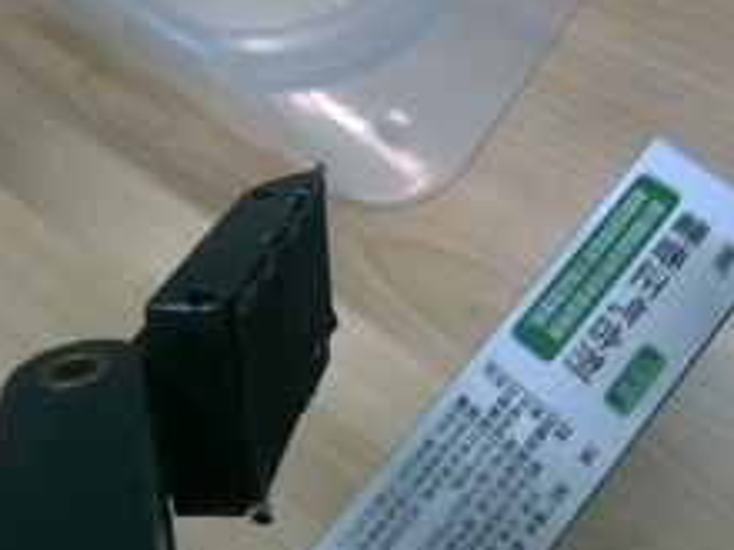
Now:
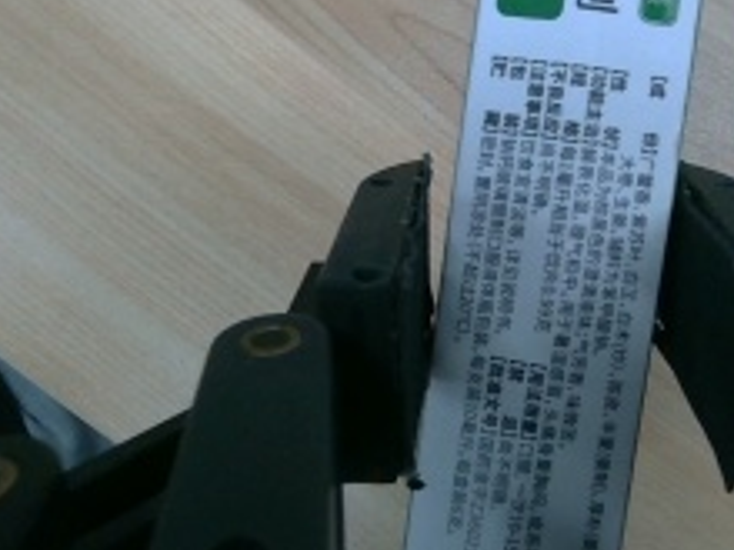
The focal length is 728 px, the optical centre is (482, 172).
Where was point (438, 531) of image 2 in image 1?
out of view
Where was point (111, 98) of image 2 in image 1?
hidden
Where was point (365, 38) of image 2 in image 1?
[450, 330]
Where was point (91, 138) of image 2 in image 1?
hidden
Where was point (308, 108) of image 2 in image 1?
[401, 397]
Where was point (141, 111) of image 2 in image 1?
hidden
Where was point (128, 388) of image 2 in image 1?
out of view
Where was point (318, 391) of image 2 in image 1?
on the gripper
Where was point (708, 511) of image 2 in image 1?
out of view
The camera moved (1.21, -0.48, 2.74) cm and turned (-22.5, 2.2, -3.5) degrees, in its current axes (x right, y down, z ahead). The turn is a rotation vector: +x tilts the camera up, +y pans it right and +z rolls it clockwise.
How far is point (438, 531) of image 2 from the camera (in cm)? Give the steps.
Same point in image 1: out of view, so can't triangulate
Depth by eye ≈ 9.1 cm
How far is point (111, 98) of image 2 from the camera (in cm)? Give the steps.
Same point in image 1: hidden, so can't triangulate
Depth by eye ≈ 18.8 cm
